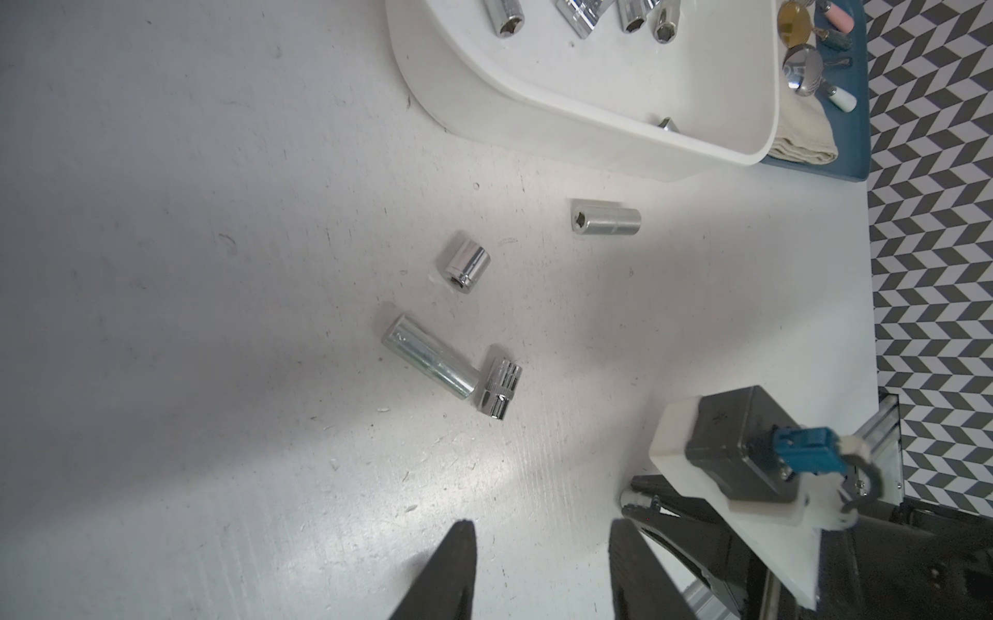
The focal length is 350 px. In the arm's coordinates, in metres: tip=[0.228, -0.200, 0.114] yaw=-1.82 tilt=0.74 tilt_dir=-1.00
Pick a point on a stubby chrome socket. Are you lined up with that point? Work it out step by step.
Stubby chrome socket: at (505, 371)
Where the gripper would land, going straight down: (417, 439)
Error right in the picture ≈ 0.044 m
Error up in the picture ≈ 0.032 m
Picture right, in the arm's axes = (cos(yaw), sin(yaw)) = (cos(-1.82), sin(-1.82)) = (-0.247, -0.969)
Picture up, in the arm's axes = (-sin(yaw), cos(yaw)) = (0.969, -0.247)
Move = error right × picture right + error up × picture up = 0.044 × (-0.247, -0.969) + 0.032 × (0.969, -0.247) = (0.020, -0.051) m
Target = tip + move = (0.228, -0.200) + (0.020, -0.051) = (0.248, -0.251) m
Length of the move = √(0.020² + (-0.051)²) = 0.055 m
Lined up (within 0.02 m)? 0.055 ≥ 0.02, so no
